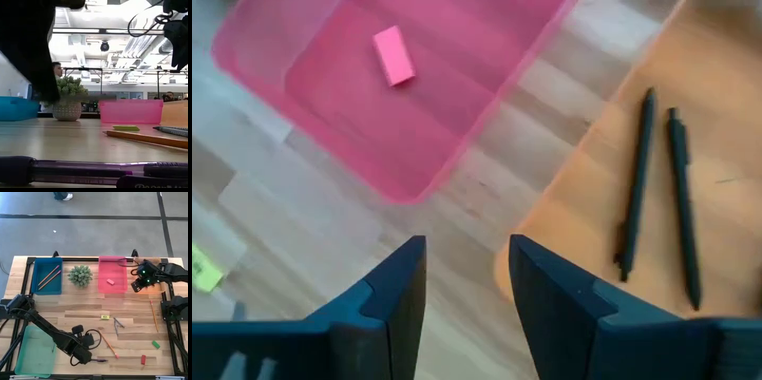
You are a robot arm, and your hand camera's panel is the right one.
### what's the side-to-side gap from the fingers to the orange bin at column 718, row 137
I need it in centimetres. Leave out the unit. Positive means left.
-19.8

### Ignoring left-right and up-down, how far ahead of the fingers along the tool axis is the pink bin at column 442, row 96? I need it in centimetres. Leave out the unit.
19.7

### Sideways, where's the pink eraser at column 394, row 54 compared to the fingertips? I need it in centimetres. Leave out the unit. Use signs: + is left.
4.6

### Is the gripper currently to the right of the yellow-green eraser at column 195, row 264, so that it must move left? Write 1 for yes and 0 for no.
1

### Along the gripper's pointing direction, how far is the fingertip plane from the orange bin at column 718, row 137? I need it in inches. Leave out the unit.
6.1

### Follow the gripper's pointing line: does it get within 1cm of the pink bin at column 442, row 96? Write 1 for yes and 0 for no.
0

